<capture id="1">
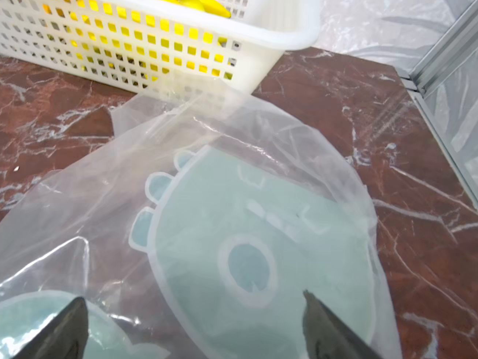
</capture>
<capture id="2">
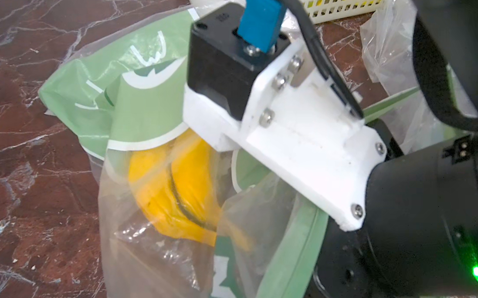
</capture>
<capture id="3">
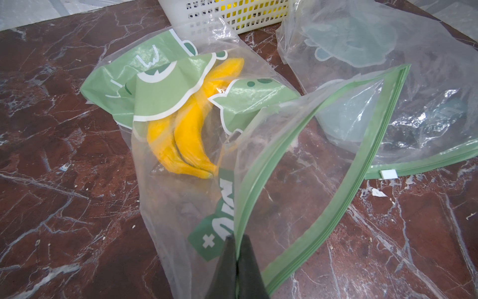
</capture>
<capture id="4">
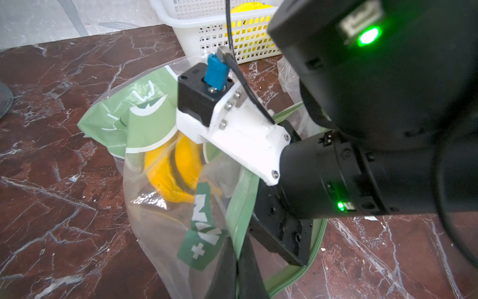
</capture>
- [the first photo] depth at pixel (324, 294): 19.4 centimeters.
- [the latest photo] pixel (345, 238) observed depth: 20.1 centimeters.
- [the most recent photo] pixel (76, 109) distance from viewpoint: 28.1 centimeters.
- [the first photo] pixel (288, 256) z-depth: 19.9 centimeters.
